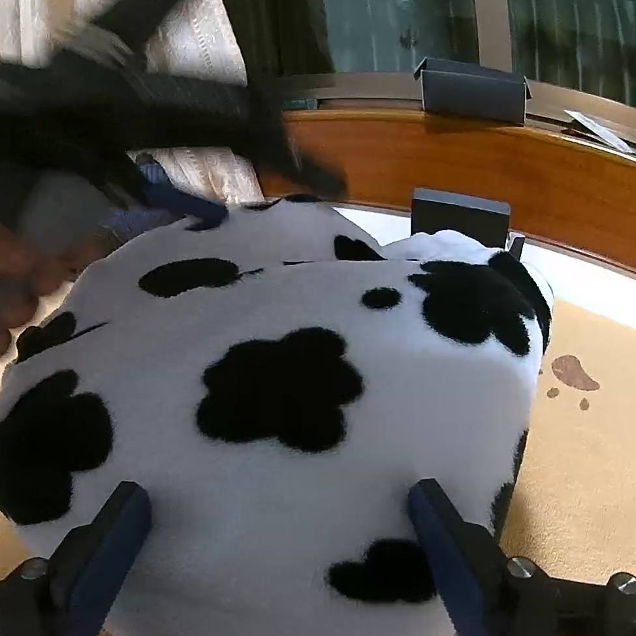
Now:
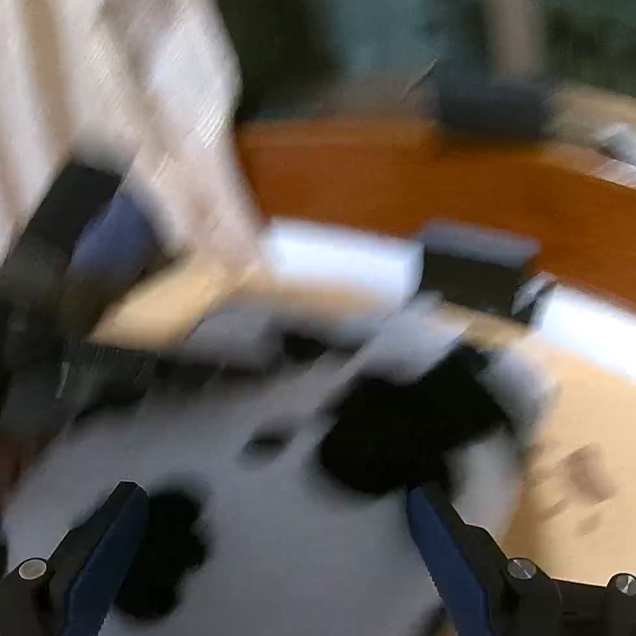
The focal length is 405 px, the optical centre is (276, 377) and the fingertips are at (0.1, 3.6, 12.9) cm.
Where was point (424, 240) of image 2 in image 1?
[415, 200]
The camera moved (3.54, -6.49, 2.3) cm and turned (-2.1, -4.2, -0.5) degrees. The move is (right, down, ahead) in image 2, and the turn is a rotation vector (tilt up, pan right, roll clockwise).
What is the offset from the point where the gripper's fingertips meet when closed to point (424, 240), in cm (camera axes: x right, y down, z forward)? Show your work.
In image 1: (415, 200)
Lens distortion: too large to triangulate
Depth by eye ≈ 30.3 cm
Right of the camera ≈ 12.2 cm
Down from the camera ≈ -11.3 cm
From the fingertips = (right, down, depth) - fingertips = (12.2, -11.3, 30.3) - (0.1, 3.6, 12.9) = (12.1, -14.9, 17.4) cm
Between the fingers? no
